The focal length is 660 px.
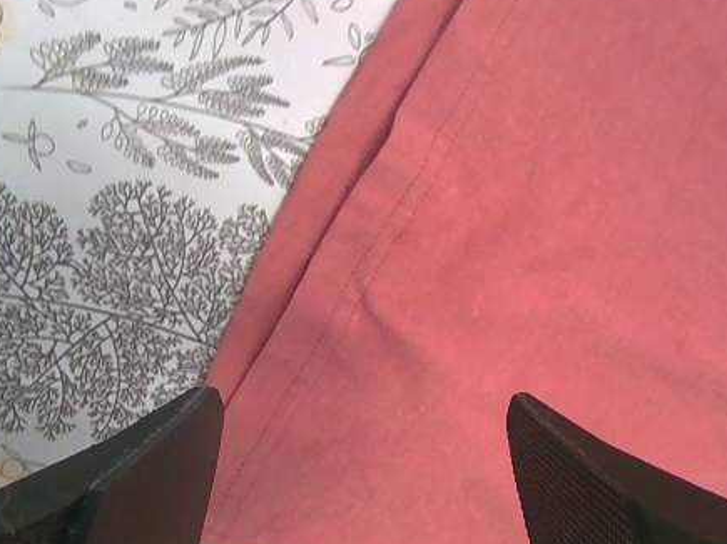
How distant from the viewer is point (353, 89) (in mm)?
199

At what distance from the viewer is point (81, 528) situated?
78mm

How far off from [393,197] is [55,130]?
98 mm

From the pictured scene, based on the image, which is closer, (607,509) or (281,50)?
(607,509)

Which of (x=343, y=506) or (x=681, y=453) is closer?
(x=343, y=506)

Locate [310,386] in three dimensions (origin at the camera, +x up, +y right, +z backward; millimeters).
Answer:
(-37, -17, -207)

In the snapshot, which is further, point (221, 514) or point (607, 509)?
point (221, 514)

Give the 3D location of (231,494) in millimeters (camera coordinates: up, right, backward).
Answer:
(-72, -43, -206)

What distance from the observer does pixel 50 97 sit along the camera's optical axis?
184 mm

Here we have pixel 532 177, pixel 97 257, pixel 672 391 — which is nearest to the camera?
pixel 97 257

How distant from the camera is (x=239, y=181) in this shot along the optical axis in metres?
0.196

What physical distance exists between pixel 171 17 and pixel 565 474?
159mm

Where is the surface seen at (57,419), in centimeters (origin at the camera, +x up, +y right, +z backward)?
(-4.5, -9.2, -19.4)

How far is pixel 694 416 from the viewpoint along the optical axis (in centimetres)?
23.8

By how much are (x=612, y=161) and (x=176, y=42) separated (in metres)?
0.140

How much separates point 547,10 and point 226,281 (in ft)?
0.421

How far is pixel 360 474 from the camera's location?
215 mm

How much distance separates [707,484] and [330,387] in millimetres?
153

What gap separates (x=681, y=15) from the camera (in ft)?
0.707

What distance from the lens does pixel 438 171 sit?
8.13 inches

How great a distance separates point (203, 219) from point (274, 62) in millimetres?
50

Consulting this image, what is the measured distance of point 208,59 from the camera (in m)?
0.191

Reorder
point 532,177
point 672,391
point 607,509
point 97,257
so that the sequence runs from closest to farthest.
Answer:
1. point 607,509
2. point 97,257
3. point 532,177
4. point 672,391
